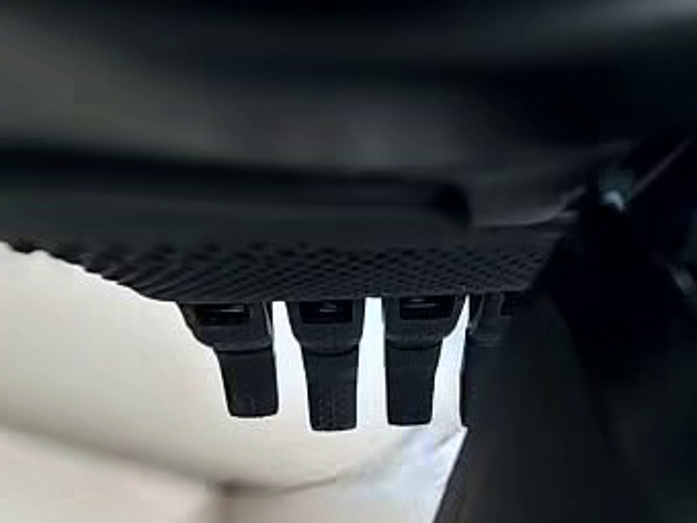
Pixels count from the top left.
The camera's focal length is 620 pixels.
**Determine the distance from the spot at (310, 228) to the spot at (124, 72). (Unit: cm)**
Estimated: 2.6 cm.

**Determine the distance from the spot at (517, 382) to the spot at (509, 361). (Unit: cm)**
Estimated: 0.3 cm.

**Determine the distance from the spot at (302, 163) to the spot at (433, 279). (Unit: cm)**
Estimated: 3.1 cm.

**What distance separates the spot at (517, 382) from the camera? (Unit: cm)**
Around 6.6 cm.

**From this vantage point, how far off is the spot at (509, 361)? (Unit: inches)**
The spot at (509, 361) sits about 2.7 in away.

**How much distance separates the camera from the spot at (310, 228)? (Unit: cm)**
The spot at (310, 228) sits about 7.4 cm away.

